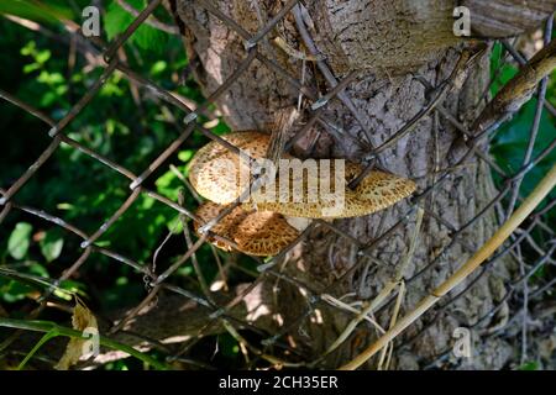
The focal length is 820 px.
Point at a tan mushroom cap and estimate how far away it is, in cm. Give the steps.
Position in the image: (352, 199)
Endpoints: (246, 206), (415, 185)
Size in the image = √((415 − 246)² + (206 − 185)²) = 170 px
Actual size ≈ 10.4 cm
Depth = focal length × actual size ÷ size in the image = 820 × 10.4 ÷ 170 = 50.2 cm
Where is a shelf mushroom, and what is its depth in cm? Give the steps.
Position in the image: (298, 188)
Endpoints: (189, 168), (409, 195)
Size in the image = √((409 − 189)² + (195 − 168)²) = 222 px
Actual size ≈ 13.7 cm
Depth = focal length × actual size ÷ size in the image = 820 × 13.7 ÷ 222 = 50.6 cm
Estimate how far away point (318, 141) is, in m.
0.539
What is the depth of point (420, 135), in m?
0.552
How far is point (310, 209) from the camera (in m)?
0.488
